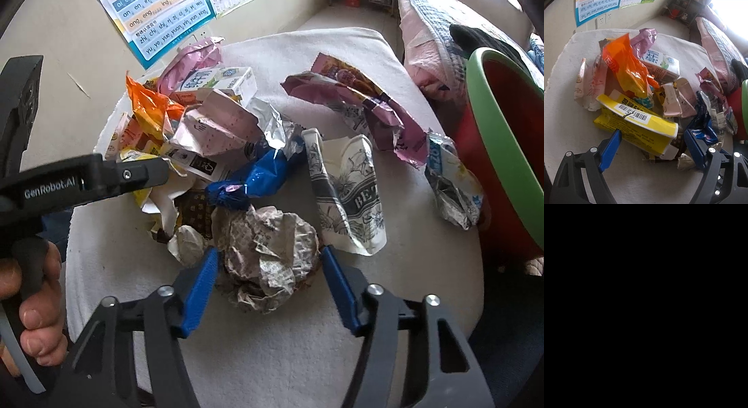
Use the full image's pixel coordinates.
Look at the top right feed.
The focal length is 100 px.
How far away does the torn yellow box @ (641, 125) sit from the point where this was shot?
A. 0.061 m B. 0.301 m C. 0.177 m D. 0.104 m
D

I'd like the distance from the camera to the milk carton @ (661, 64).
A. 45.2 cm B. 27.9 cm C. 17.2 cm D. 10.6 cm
C

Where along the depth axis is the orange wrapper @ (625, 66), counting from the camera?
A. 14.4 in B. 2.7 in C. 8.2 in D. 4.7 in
D

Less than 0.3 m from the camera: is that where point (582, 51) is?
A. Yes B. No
A

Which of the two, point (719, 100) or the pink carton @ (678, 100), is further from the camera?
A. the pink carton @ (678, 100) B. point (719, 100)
B

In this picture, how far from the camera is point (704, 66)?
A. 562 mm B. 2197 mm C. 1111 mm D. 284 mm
D

